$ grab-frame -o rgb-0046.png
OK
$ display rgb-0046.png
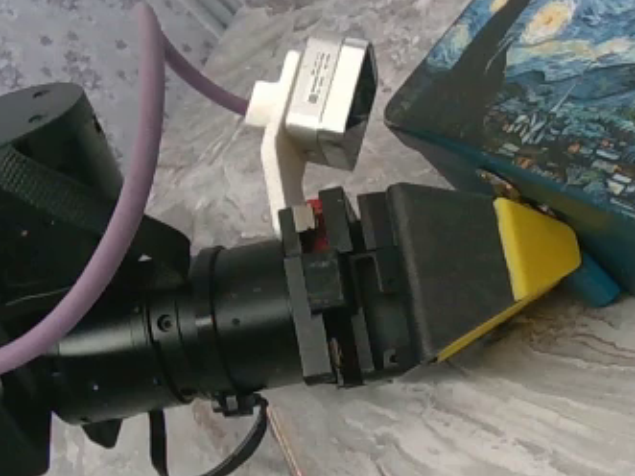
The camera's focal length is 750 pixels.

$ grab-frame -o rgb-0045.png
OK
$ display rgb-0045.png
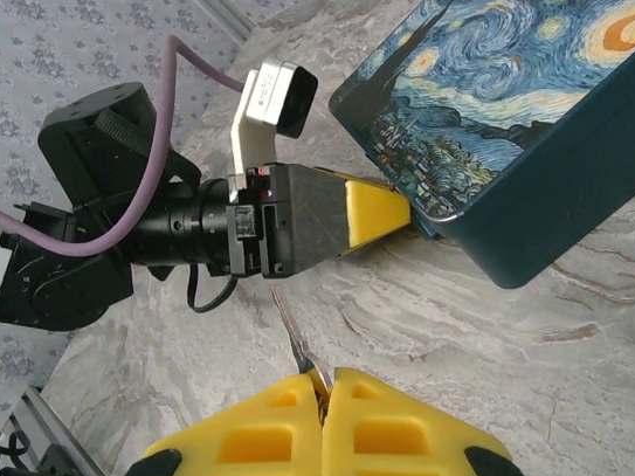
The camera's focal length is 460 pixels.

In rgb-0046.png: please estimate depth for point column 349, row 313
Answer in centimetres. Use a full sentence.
Relative to the camera, point column 349, row 313 sits at a depth of 24.4 cm.
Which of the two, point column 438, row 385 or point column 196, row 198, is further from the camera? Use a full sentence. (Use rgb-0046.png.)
Checking point column 438, row 385 against point column 196, row 198, the farther from the camera turns out to be point column 196, row 198.
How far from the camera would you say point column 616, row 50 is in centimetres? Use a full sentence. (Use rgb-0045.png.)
The distance between the lens and point column 616, row 50 is 18.3 cm.
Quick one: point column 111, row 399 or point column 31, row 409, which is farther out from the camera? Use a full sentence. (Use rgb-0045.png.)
Between point column 111, row 399 and point column 31, row 409, the one that lies farther from the camera is point column 31, row 409.
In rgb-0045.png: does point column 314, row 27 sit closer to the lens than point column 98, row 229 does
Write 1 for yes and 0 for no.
0
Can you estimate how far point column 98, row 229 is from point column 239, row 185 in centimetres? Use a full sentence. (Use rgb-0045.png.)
distance from point column 239, row 185 to point column 98, row 229 is roughly 10.3 cm
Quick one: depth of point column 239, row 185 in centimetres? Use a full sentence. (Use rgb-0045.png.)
Point column 239, row 185 has a depth from the camera of 25.9 cm.
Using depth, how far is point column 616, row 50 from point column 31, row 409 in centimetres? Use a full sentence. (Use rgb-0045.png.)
Measured point to point, point column 616, row 50 and point column 31, row 409 are 74.0 cm apart.
